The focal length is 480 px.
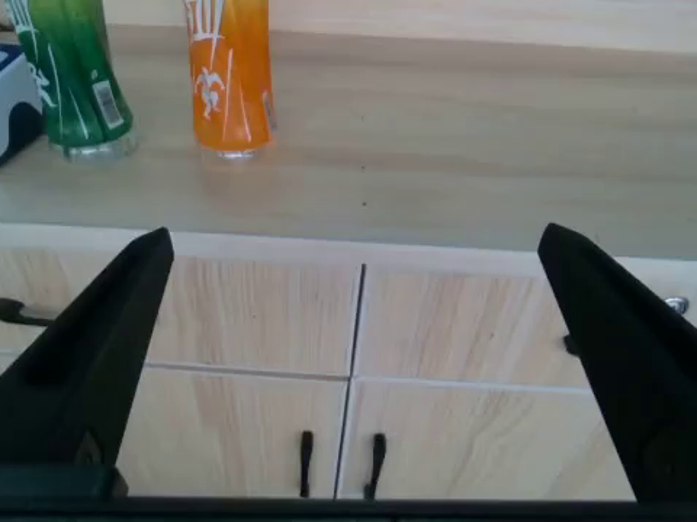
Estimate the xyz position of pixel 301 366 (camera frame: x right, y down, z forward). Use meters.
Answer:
(-0.042, 0.092, 0.416)

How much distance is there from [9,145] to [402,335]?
35.4cm

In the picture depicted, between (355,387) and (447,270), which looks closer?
(447,270)

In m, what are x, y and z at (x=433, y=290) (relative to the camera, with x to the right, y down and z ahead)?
(0.062, 0.022, 0.353)

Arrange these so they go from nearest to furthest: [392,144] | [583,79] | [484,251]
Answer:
[484,251], [392,144], [583,79]

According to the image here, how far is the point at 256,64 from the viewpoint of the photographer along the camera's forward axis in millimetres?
345

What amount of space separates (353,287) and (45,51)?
10.87 inches

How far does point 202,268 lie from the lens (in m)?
0.327

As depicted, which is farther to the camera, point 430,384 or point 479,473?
point 479,473

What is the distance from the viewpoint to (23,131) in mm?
384

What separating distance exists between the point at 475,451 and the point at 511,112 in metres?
0.375

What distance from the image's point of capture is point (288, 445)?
531 mm

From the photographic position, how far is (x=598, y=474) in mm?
611

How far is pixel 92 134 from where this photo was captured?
36.5 cm

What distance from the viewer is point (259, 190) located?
1.176ft

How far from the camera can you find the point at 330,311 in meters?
0.366

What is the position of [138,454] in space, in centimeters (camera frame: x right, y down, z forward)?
(-25.3, 23.4, 55.9)

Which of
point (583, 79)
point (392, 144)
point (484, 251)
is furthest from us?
point (583, 79)

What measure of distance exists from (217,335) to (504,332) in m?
0.233

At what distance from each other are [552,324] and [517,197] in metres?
0.103

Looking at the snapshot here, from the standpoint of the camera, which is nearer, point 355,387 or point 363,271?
point 363,271

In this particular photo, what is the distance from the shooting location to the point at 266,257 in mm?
321

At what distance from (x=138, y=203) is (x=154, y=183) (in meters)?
0.025
